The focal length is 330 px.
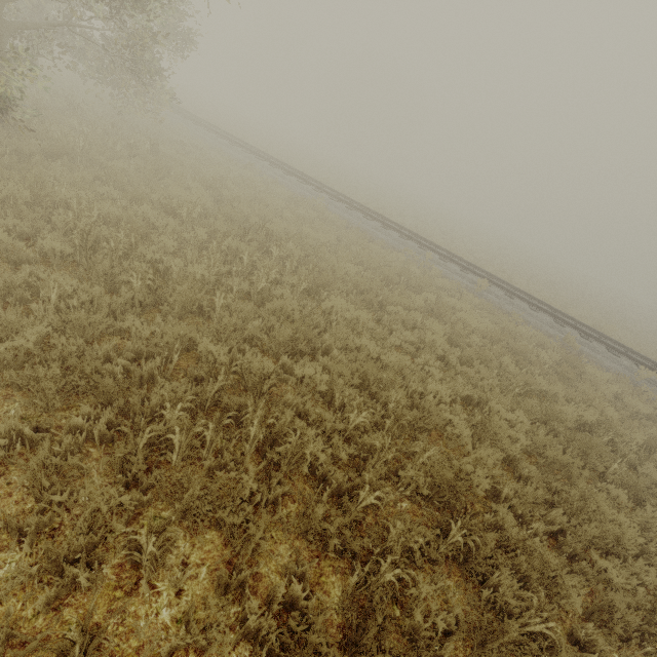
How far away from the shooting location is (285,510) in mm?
3617

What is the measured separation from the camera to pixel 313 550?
11.1 ft

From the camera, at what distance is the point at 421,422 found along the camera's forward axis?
5.08m

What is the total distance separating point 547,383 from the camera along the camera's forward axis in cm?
852

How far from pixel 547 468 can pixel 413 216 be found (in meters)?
24.2

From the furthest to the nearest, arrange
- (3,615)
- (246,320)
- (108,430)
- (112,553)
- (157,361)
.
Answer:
(246,320) > (157,361) > (108,430) > (112,553) > (3,615)

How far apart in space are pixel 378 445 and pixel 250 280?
446 cm

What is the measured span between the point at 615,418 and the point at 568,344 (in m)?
4.84

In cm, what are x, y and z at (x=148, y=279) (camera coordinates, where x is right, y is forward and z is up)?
(-286, 521, 77)

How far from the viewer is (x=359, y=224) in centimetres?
1545

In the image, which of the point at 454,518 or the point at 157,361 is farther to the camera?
the point at 157,361

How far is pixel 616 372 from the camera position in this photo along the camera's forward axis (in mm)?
10969

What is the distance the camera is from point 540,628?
124 inches

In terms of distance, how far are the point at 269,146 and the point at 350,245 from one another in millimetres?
21713

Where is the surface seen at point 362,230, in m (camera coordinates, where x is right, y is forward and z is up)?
(1.57, 14.98, 4.47)

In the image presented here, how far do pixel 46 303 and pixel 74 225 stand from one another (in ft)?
6.72

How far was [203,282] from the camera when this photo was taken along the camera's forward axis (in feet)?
21.3

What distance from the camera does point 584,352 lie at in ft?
39.8

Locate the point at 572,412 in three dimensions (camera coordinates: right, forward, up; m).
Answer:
(5.42, 7.31, -1.86)

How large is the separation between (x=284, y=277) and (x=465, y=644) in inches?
264

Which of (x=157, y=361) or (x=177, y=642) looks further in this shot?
(x=157, y=361)

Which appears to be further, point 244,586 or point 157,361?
point 157,361

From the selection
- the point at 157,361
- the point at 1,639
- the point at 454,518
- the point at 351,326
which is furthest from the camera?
the point at 351,326
